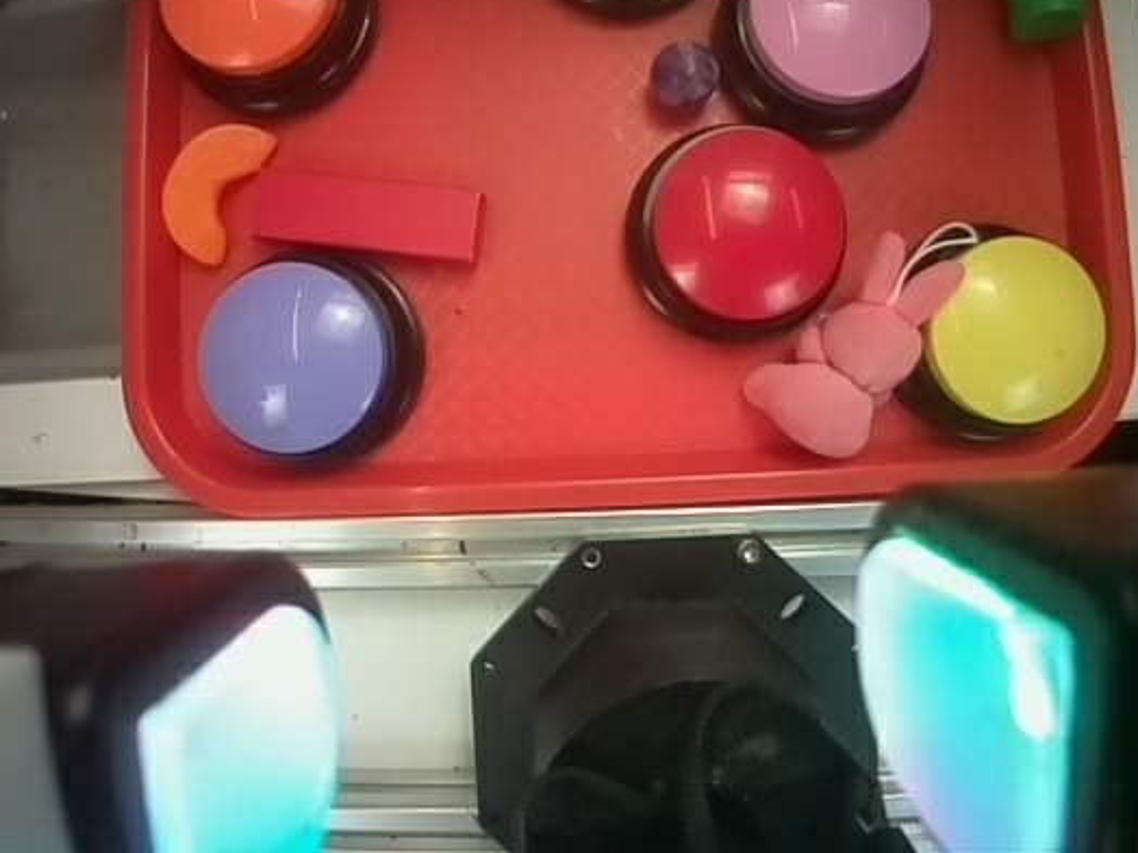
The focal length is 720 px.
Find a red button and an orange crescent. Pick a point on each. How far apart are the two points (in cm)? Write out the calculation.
Red button: pixel (743, 224), depth ≈ 26.6 cm
Orange crescent: pixel (209, 187), depth ≈ 28.1 cm
Gap in the image plane ≈ 21.1 cm
Depth gap = 28.1 − 26.6 = 1.5 cm
Straight-line distance = √(gap in the image plane² + depth gap²) = √(21.1² + 1.5²) = 21.2 cm
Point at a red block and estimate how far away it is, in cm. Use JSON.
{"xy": [365, 213], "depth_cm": 27.6}
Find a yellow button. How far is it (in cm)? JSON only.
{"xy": [1017, 328], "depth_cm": 26.6}
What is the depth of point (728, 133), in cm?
26.9
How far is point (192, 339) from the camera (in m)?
0.291
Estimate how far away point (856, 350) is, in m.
0.270
